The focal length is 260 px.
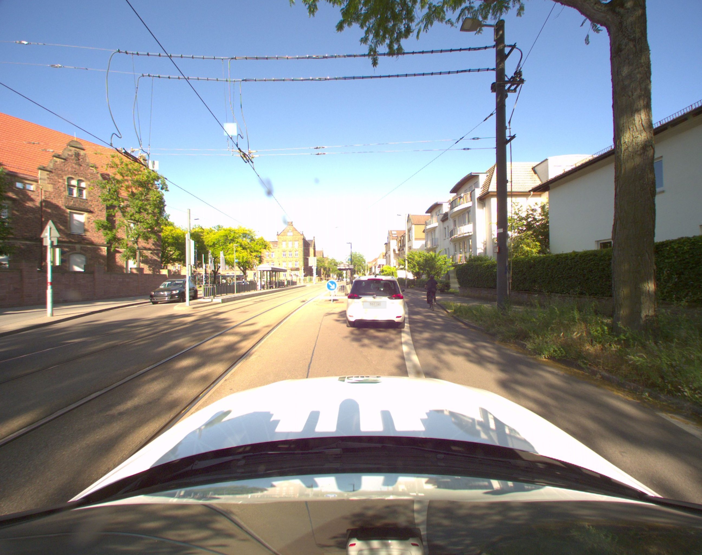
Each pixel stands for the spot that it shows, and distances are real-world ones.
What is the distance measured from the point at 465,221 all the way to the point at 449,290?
7.42 m

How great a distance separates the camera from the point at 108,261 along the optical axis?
33.3m

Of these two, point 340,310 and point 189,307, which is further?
point 189,307

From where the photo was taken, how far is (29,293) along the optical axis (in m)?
15.3

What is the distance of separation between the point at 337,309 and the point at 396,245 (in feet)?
172

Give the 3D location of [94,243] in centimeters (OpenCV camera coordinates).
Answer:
(-3152, -386, 3173)

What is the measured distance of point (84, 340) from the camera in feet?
23.4

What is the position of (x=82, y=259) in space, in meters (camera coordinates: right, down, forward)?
(-32.19, -1.95, 30.88)

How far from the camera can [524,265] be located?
12.0 metres

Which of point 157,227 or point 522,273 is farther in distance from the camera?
point 157,227

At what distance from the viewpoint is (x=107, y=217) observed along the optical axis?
33.4 m

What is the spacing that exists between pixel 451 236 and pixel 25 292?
32.9m

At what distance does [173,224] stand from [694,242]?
239 ft

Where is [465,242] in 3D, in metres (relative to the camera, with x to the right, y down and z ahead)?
(11.48, -3.45, 27.56)

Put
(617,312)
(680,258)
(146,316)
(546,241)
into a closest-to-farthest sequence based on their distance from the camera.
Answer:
(617,312)
(680,258)
(146,316)
(546,241)

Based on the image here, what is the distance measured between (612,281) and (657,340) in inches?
43.8

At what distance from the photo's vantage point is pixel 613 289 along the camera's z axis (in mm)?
4621

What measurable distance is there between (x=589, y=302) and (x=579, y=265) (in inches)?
169

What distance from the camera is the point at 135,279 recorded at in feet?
80.3

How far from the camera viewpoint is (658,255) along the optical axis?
6768 millimetres

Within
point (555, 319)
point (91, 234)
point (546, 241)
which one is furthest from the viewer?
point (91, 234)

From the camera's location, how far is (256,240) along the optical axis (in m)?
59.4

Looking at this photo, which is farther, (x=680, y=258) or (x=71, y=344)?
(x=71, y=344)
